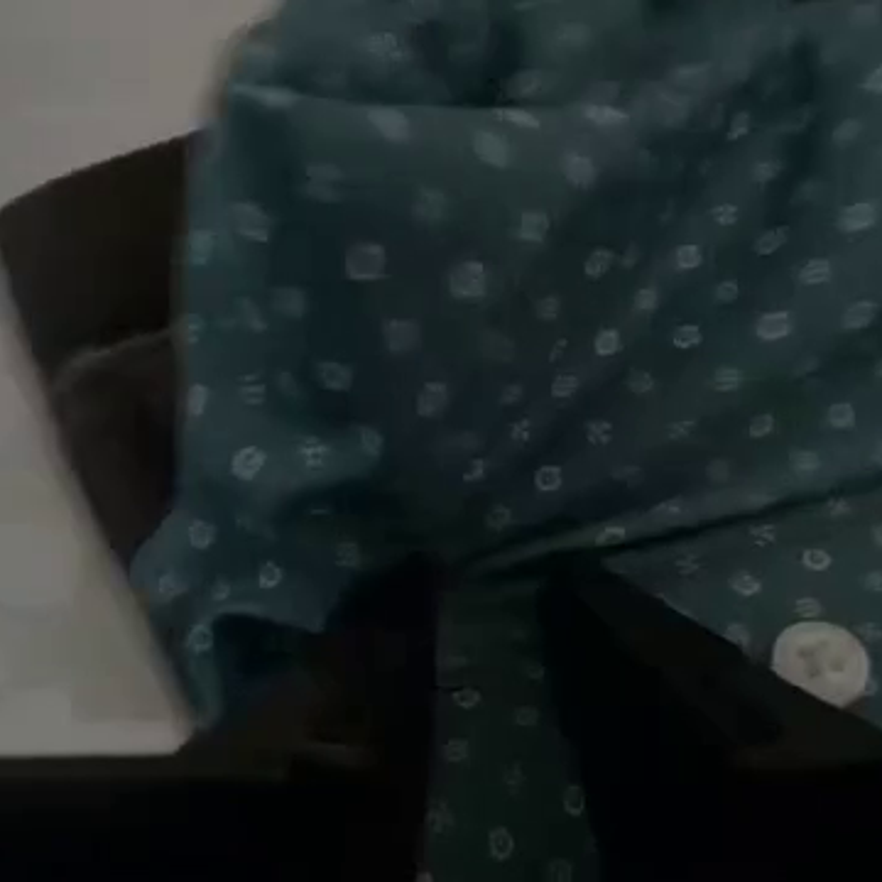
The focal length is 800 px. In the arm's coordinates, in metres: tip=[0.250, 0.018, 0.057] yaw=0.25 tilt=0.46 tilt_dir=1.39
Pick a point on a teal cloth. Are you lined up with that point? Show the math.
Teal cloth: pixel (694, 285)
Spot straight below the gripper: (499, 584)
Gap right in the image ≈ 0.028 m
Gap up in the image ≈ 0.042 m
Image right, in the arm's axes = (cos(yaw), sin(yaw)) = (cos(0.25), sin(0.25)) = (0.969, 0.247)
Image up, in the arm's axes = (-sin(yaw), cos(yaw)) = (-0.247, 0.969)
Move = gap right × image right + gap up × image up = 0.028 × (0.969, 0.247) + 0.042 × (-0.247, 0.969) = (0.017, 0.048) m
Goal = tip + move = (0.250, 0.018) + (0.017, 0.048) = (0.267, 0.066) m
Distance to move = √(0.017² + 0.048²) = 0.051 m
Lined up (within 0.02 m)? 0.051 ≥ 0.02, so no
